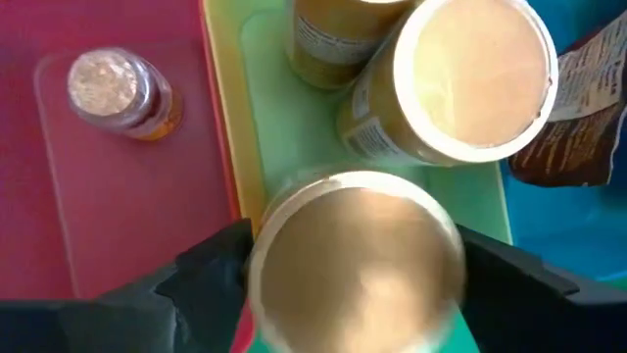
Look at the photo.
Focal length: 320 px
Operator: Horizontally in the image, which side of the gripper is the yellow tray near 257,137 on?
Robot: Left
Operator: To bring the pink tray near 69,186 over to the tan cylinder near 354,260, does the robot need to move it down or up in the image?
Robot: Down
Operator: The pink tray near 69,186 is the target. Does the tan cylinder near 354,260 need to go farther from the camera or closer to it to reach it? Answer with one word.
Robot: Farther
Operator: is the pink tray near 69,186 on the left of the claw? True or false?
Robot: True
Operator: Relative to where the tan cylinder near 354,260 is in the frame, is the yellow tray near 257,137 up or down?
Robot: Up
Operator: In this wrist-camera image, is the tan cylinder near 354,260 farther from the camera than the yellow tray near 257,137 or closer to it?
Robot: Closer
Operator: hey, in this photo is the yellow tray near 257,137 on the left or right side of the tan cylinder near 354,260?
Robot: Left
